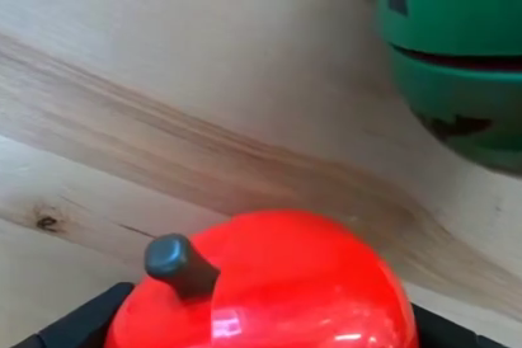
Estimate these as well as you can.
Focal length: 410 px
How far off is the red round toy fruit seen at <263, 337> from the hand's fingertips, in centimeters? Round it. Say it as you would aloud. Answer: Five centimetres
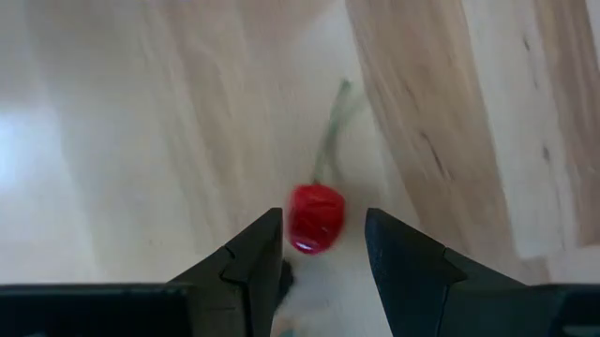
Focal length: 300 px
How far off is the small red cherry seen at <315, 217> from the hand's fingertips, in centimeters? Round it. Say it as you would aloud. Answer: One centimetre
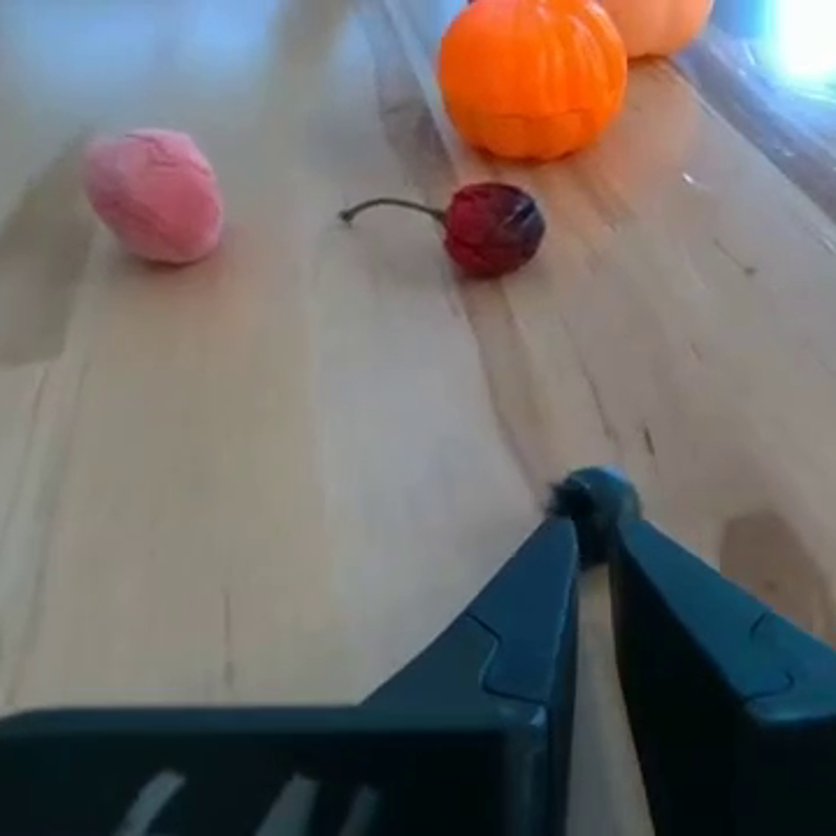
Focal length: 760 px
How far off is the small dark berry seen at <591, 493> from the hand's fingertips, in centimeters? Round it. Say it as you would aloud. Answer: One centimetre
